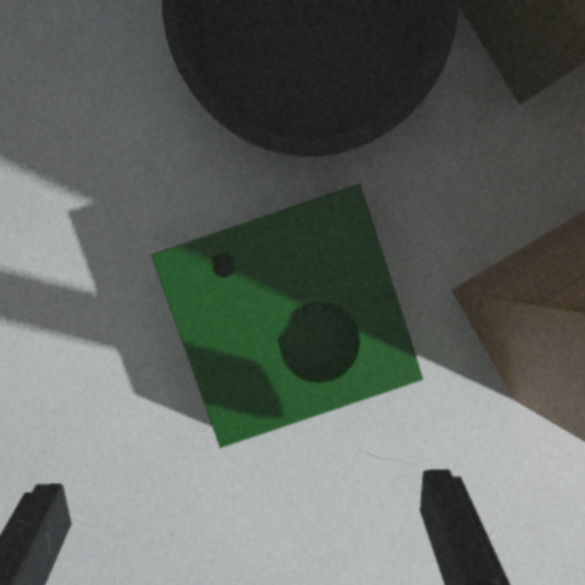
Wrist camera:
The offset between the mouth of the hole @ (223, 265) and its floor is 0.3 inches.
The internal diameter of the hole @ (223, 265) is 0.3 inches.
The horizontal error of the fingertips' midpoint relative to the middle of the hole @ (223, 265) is 2.3 inches.
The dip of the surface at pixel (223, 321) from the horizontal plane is 0 deg.
